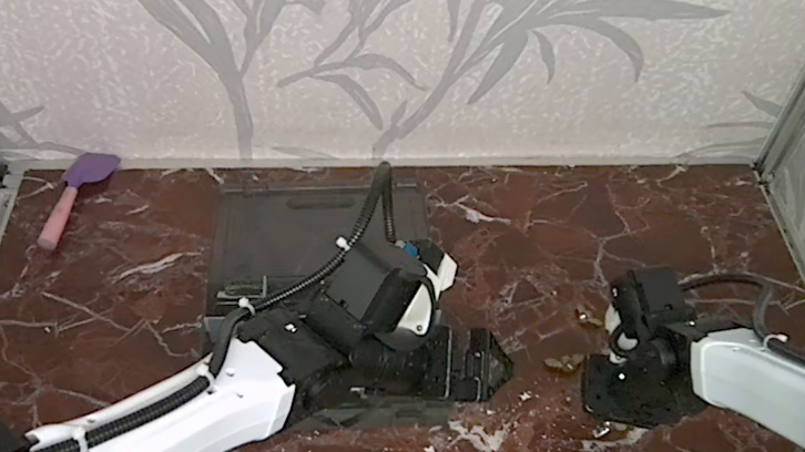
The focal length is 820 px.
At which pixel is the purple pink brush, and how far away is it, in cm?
(90, 168), 124.9 cm
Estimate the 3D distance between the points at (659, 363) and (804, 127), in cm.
66.8
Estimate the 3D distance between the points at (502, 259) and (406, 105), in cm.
27.0
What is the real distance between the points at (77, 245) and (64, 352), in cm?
18.2
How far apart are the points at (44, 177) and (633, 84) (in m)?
0.884
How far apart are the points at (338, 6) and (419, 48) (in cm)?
13.2
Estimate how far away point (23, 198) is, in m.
1.212
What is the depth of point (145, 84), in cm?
117.5
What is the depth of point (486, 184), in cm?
122.6
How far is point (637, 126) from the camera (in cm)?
125.3
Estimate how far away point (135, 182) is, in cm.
122.9
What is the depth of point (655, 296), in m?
0.790
